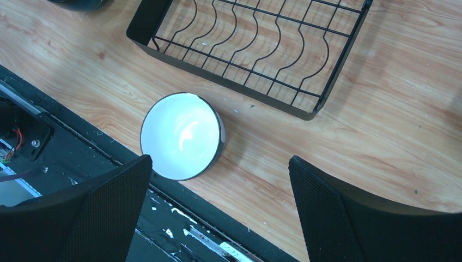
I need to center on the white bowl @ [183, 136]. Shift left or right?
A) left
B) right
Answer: A)
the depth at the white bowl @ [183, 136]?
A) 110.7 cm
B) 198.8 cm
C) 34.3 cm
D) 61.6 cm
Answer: C)
